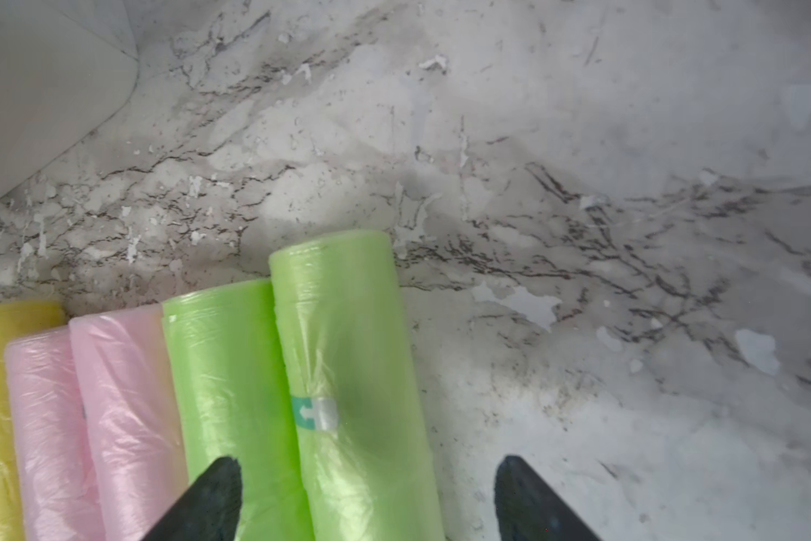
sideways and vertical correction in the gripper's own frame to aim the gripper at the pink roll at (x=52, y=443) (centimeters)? 13.7 cm left, 4.8 cm down
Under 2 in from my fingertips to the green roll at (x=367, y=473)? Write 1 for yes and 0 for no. 1
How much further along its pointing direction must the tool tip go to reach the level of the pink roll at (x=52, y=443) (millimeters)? 50 mm
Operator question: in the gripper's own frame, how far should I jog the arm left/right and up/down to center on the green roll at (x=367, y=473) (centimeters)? 0.3 cm right, 2.2 cm down
